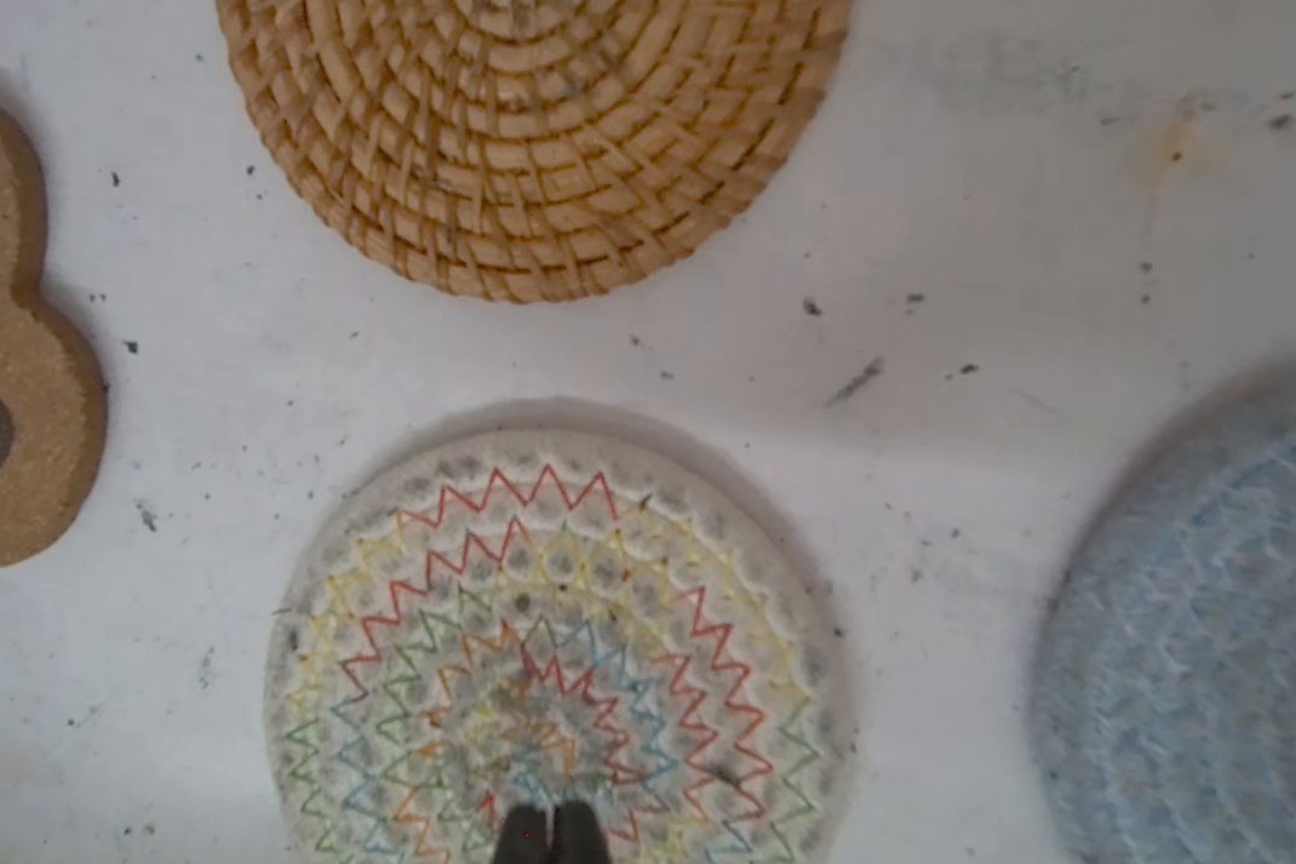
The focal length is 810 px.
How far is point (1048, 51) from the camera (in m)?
0.130
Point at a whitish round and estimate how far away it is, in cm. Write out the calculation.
Location: (554, 621)
Opposite edges: (266, 672), (852, 713)
Apparent size = √((852 - 266)² + (713 - 672)²) = 587 px
Actual size ≈ 10.9 cm
Distance = focal length · actual size / apparent size = 810 · 10.9 / 587 = 15.0 cm
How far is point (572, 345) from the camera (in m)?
0.143
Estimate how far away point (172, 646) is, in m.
0.160
